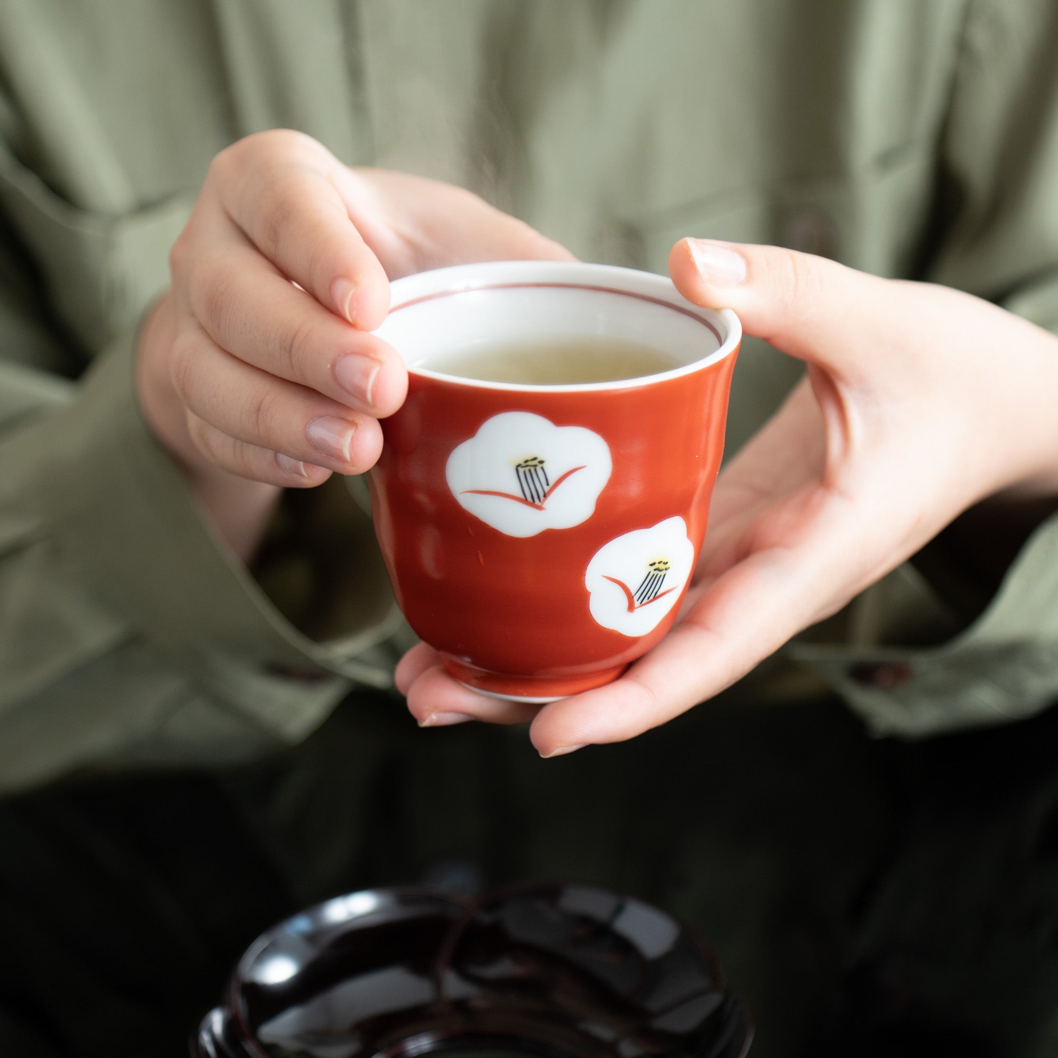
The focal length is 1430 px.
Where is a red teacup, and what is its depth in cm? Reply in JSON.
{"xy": [547, 474], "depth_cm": 28.6}
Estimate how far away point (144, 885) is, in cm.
41.6
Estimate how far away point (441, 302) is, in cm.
32.2
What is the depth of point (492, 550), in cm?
30.0
